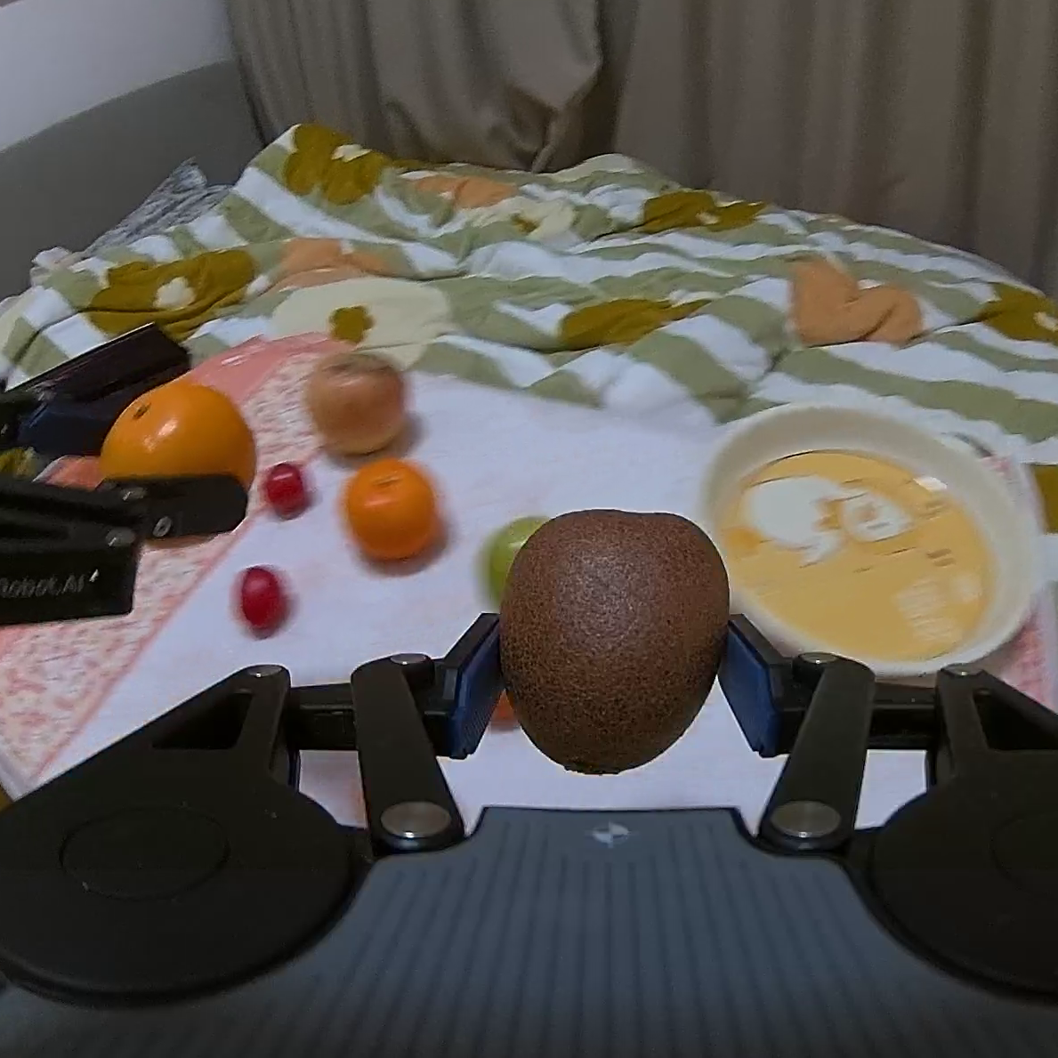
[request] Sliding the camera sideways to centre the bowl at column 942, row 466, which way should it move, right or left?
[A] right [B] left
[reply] [A] right
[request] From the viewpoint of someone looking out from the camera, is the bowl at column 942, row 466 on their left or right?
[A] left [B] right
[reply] [B] right
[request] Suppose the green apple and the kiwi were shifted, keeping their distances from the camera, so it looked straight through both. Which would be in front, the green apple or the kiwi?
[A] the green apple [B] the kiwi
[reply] [B] the kiwi
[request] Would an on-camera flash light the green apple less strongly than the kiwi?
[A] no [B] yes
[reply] [B] yes
